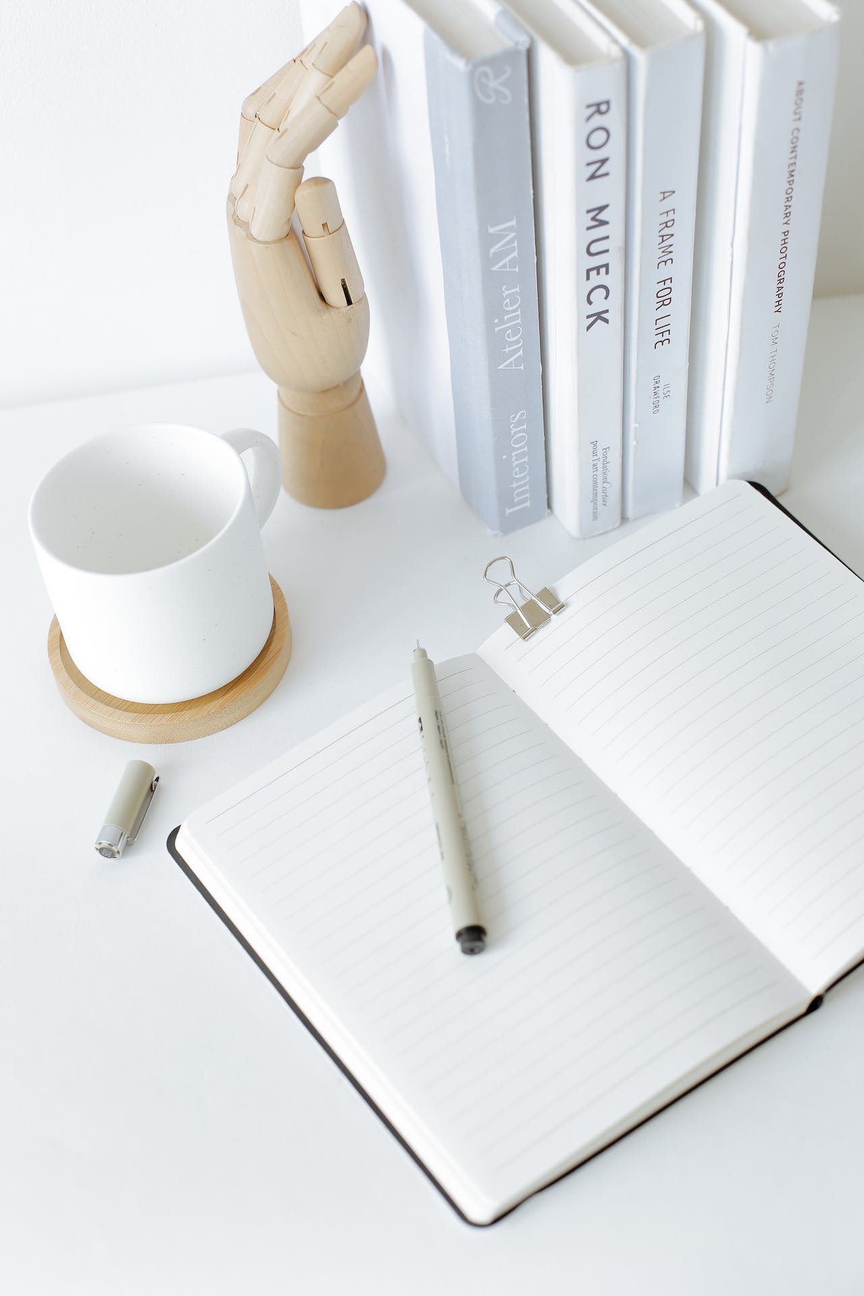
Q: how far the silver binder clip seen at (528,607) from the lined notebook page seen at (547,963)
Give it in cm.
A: 13.8cm
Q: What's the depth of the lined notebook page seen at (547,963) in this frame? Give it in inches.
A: 22.2in
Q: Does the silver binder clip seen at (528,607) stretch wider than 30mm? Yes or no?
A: no
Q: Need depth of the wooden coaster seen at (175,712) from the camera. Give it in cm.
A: 64.7cm
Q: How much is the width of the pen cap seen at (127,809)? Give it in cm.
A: 1.2cm
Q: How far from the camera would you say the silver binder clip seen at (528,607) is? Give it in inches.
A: 25.2in
